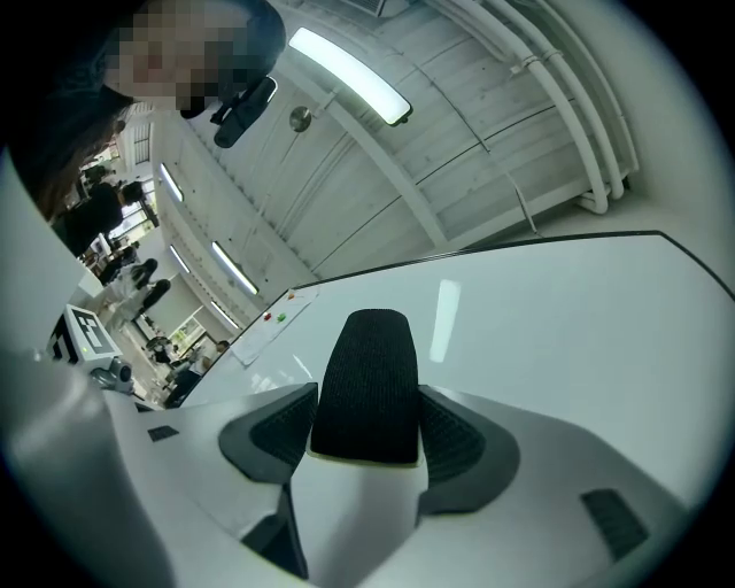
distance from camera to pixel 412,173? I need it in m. 1.205m, roughly.
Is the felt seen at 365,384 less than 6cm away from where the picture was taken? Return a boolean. False
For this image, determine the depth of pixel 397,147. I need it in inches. Close to 43.7in.
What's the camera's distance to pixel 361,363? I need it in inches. Somewhere near 4.2in.
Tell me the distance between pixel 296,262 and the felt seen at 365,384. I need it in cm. Roughly 245.2cm.
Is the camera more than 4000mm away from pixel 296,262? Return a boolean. False
